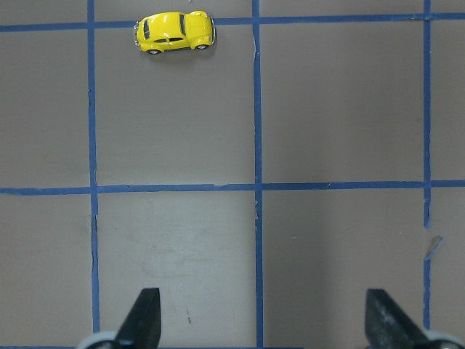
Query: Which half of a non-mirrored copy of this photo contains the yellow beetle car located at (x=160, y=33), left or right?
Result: Left
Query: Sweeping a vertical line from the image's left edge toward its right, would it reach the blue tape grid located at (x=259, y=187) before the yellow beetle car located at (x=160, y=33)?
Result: No
